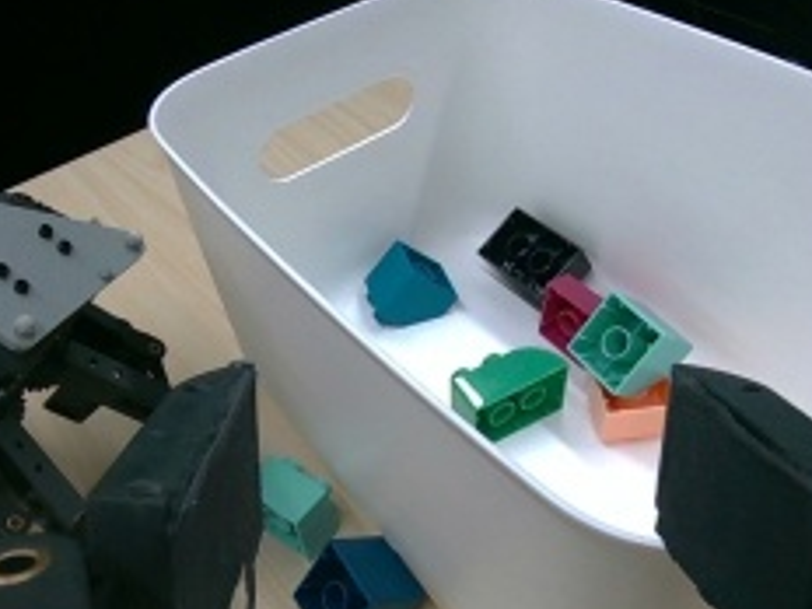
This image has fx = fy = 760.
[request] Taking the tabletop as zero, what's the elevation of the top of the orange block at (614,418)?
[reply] About 2.8cm
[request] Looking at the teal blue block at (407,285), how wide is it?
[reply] About 4.0cm
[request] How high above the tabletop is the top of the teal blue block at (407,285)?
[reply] About 3.7cm
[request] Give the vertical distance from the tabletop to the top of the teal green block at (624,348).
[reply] About 5.8cm
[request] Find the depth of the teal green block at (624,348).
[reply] About 32.2cm
